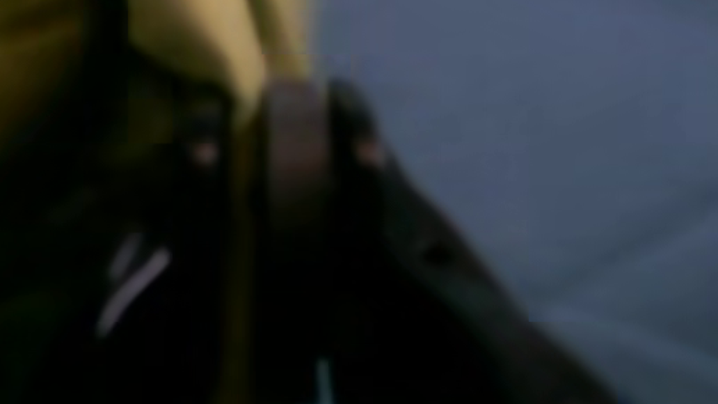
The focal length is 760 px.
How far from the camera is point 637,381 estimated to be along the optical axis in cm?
22.3

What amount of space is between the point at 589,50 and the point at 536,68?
0.020m

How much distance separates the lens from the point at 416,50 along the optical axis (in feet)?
0.806

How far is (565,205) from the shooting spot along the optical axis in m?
0.237

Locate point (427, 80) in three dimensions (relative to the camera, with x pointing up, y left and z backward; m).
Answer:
(0.038, -0.021, -0.243)

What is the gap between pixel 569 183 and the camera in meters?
0.240

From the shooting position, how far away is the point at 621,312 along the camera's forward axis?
22.9cm

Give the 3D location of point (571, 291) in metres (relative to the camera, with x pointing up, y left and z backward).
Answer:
(-0.026, -0.061, -0.228)

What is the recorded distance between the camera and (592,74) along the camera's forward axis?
254 mm

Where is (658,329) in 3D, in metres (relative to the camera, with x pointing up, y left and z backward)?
(-0.037, -0.086, -0.230)

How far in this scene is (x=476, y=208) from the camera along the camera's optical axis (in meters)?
0.231

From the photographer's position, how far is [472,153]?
0.237 meters

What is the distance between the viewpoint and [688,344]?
0.230 m
